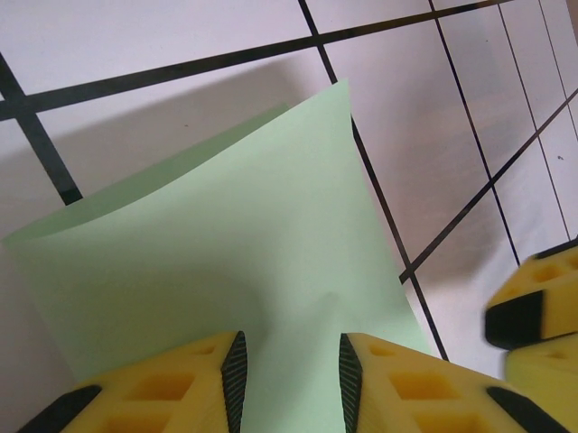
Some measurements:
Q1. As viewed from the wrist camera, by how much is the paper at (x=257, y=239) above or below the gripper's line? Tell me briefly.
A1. Nudge it 20 mm up.

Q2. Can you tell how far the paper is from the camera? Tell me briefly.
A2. 106 mm from the camera.

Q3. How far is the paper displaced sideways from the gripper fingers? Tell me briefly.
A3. Looks like 10 mm to the left.

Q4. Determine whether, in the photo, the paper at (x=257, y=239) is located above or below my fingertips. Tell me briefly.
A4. The paper at (x=257, y=239) appears above the fingertips in the photo.

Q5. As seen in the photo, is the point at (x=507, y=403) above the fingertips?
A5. No.

